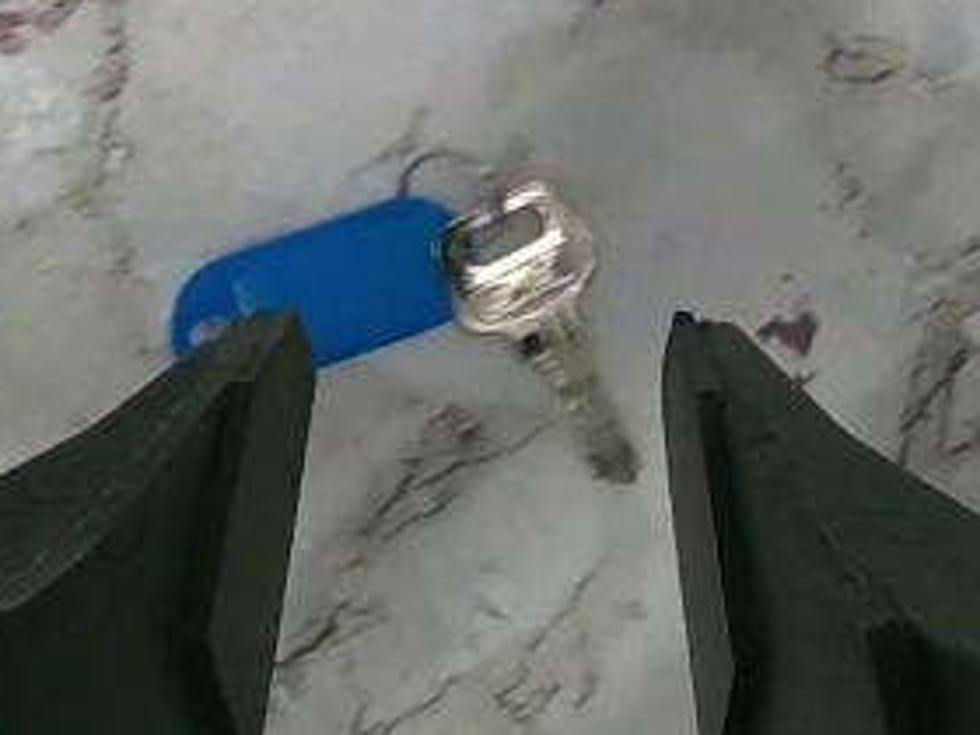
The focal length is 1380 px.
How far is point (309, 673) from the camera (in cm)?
22.9
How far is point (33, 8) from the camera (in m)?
0.211
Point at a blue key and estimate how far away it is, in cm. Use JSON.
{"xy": [362, 278], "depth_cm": 21.5}
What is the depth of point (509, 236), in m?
0.222
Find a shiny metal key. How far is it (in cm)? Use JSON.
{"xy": [516, 253], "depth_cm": 22.2}
